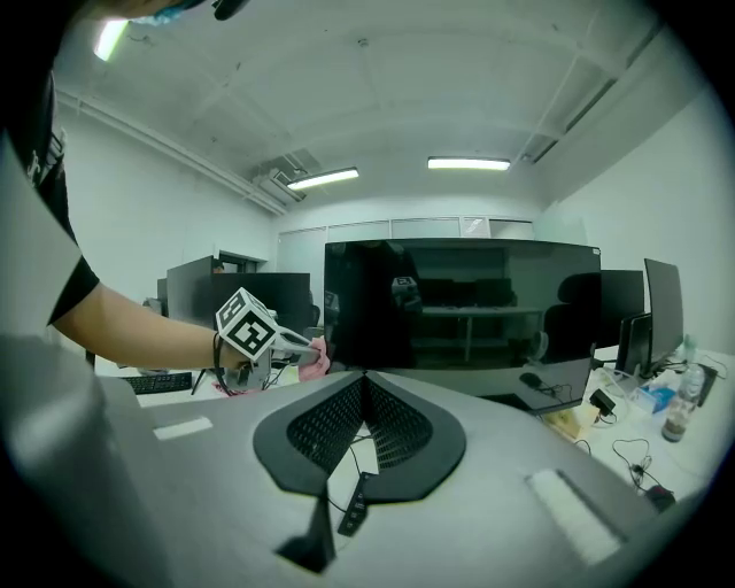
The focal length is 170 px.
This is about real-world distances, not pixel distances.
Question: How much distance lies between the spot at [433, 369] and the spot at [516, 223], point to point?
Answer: Around 3365 mm.

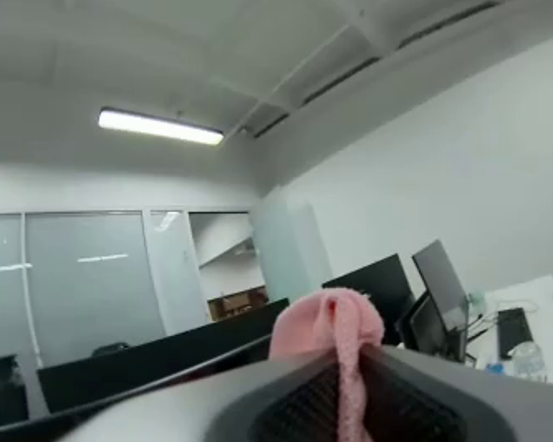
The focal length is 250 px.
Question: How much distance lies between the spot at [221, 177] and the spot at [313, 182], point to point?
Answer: Around 1245 mm.

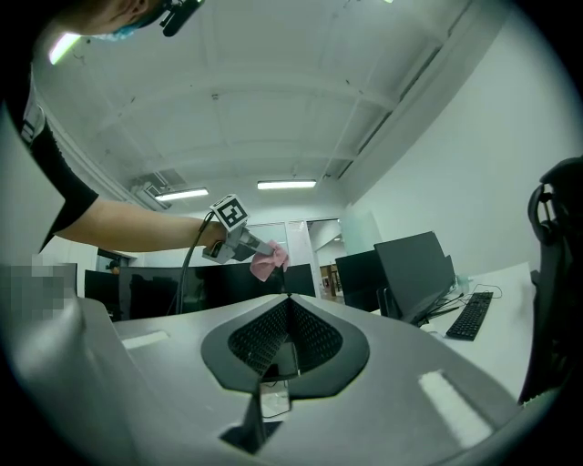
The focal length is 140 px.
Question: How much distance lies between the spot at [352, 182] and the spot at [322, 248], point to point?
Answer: Around 1828 mm.

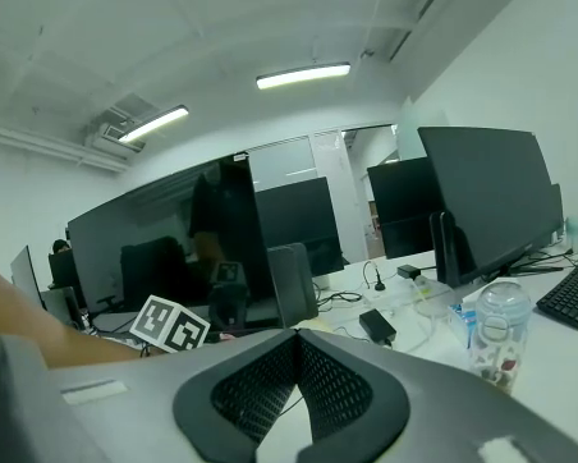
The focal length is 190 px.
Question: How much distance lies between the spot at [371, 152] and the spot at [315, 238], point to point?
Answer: Around 2639 mm.

